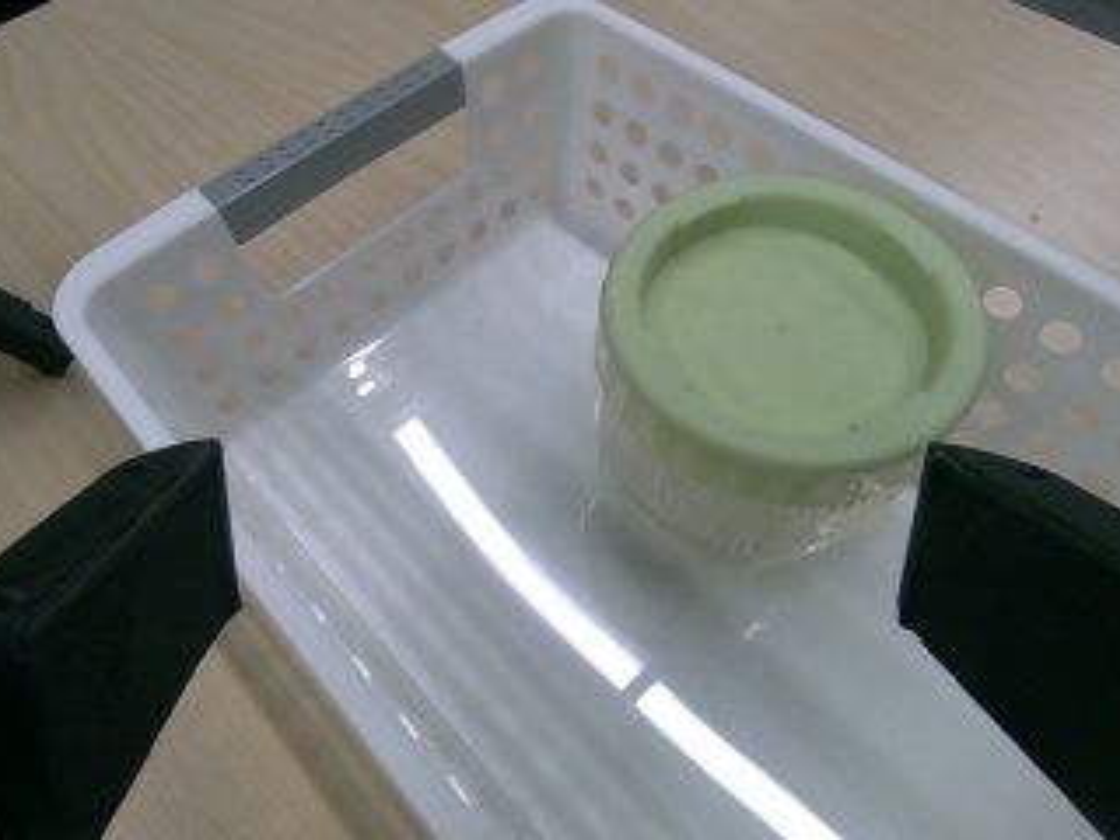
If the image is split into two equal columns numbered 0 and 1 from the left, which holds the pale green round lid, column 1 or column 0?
column 1
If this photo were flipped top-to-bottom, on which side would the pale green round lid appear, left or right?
right
